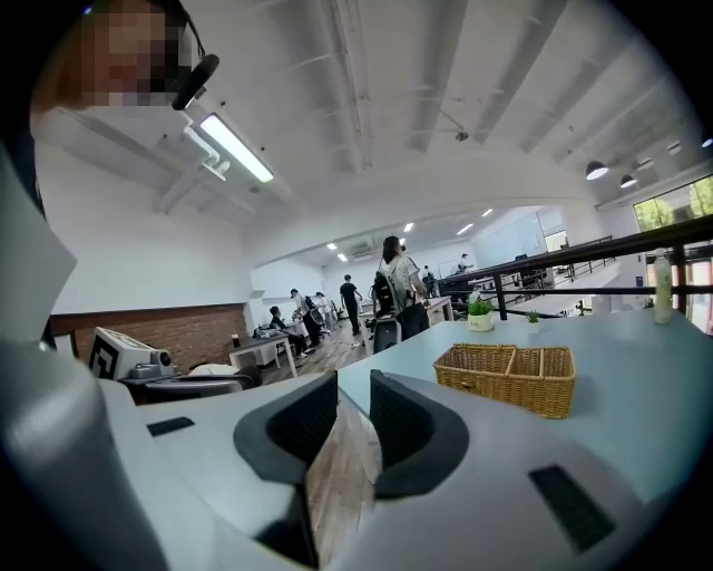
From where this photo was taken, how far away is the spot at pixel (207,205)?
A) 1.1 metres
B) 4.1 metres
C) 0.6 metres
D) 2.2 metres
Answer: D
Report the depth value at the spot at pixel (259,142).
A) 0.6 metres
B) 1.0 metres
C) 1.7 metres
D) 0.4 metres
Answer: C
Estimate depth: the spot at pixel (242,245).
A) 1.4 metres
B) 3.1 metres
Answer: B
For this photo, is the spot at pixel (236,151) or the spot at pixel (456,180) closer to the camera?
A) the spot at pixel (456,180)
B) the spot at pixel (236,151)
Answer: B
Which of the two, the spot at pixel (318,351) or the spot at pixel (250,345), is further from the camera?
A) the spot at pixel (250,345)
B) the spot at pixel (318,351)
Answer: B
